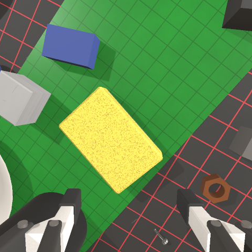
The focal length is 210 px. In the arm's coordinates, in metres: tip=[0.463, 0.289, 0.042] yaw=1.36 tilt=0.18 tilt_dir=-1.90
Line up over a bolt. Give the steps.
Bolt: pixel (163, 239)
Where the gripper would land: (136, 166)
Offset right in the picture ≈ 0.032 m
Offset up in the picture ≈ -0.096 m
Picture right, in the arm's axes = (cos(yaw), sin(yaw)) = (cos(1.36), sin(1.36)) = (0.209, 0.978)
Picture up, in the arm's axes = (-sin(yaw), cos(yaw)) = (-0.978, 0.209)
Move = offset right × picture right + offset up × picture up = 0.032 × (0.209, 0.978) + (-0.096) × (-0.978, 0.209) = (0.101, 0.011) m
Target = tip + move = (0.463, 0.289) + (0.101, 0.011) = (0.564, 0.300) m
Distance to move = √(0.101² + 0.011²) = 0.102 m
Lined up to begin with (within 0.02 m)? 0.102 ≥ 0.02, so no
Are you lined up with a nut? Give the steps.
Nut: pixel (218, 194)
Where the gripper would land: (136, 166)
Offset right in the picture ≈ 0.088 m
Offset up in the picture ≈ -0.034 m
Picture right, in the arm's axes = (cos(yaw), sin(yaw)) = (cos(1.36), sin(1.36)) = (0.209, 0.978)
Picture up, in the arm's axes = (-sin(yaw), cos(yaw)) = (-0.978, 0.209)
Move = offset right × picture right + offset up × picture up = 0.088 × (0.209, 0.978) + (-0.034) × (-0.978, 0.209) = (0.052, 0.079) m
Target = tip + move = (0.463, 0.289) + (0.052, 0.079) = (0.515, 0.368) m
Distance to move = √(0.052² + 0.079²) = 0.095 m
Lined up (within 0.02 m)? 0.095 ≥ 0.02, so no
